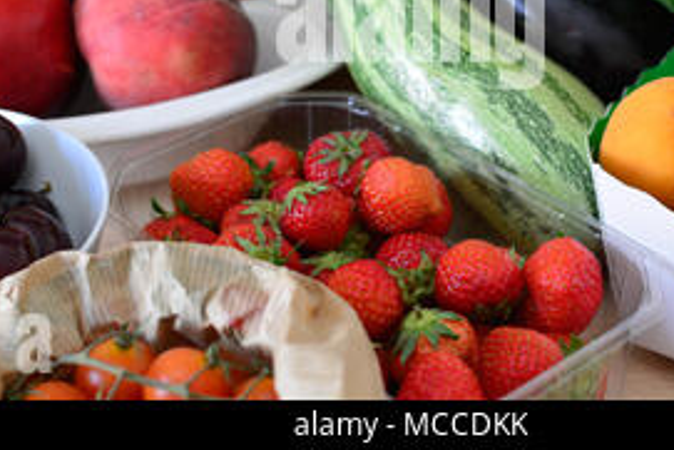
Operator: Depth comparison between point (187, 185) and point (108, 294): which is farther?
Robot: Point (187, 185).
Operator: how far apart the clear plastic strawberry container seen at (488, 177) and the red strawberry seen at (560, 287)
Robot: Around 75 mm.
Operator: Determine whether the clear plastic strawberry container seen at (488, 177) is positioned at a distance of less than 400 mm from the camera. (yes/no)
Robot: No.
Operator: Please compute the straight-line distance between point (108, 294) and point (187, 185).
Robot: Around 93 mm.
Operator: Let me know the depth of the red strawberry seen at (560, 287).
Robot: Around 535 mm.
Operator: Need depth of point (578, 316) from the camera.
Robot: Around 537 mm.
Operator: From the viewpoint of this shot, is point (488, 269) under 1000 mm away? (yes/no)
Robot: Yes.
